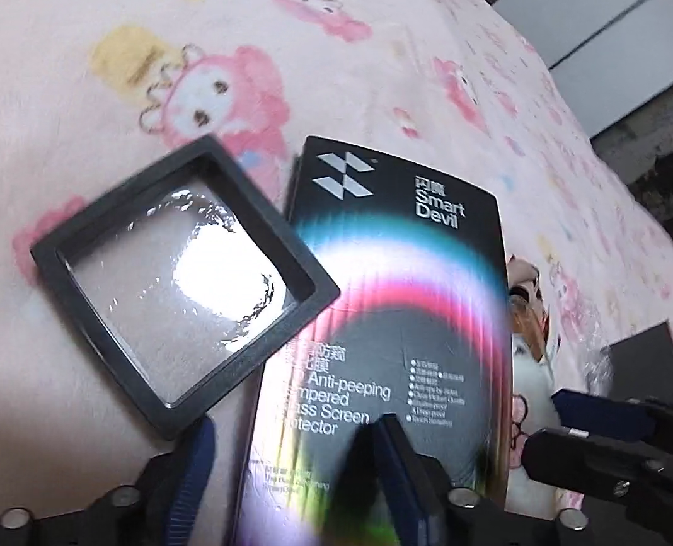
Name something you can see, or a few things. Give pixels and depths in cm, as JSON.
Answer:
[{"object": "square black frame case", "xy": [179, 286], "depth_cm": 11.0}]

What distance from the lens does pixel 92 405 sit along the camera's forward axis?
82 mm

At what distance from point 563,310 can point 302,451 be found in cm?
30.4

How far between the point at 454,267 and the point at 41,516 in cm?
16.5

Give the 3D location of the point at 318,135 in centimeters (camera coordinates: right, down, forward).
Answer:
(-0.7, -6.6, 17.8)

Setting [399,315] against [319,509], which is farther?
[399,315]

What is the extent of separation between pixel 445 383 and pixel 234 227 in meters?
0.09

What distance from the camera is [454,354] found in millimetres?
136

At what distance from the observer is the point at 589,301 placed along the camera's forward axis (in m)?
0.37

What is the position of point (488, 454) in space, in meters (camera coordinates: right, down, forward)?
(0.058, 0.064, 0.124)

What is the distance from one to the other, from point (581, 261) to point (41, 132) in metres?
0.49

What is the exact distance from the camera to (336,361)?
0.12 m

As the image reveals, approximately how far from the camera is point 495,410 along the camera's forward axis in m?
0.13

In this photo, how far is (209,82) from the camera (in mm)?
146

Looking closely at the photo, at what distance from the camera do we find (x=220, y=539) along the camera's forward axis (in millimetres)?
89

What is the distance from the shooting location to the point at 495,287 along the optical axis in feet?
0.52

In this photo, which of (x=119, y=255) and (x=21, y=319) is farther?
(x=119, y=255)

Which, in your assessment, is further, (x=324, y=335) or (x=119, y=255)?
(x=324, y=335)
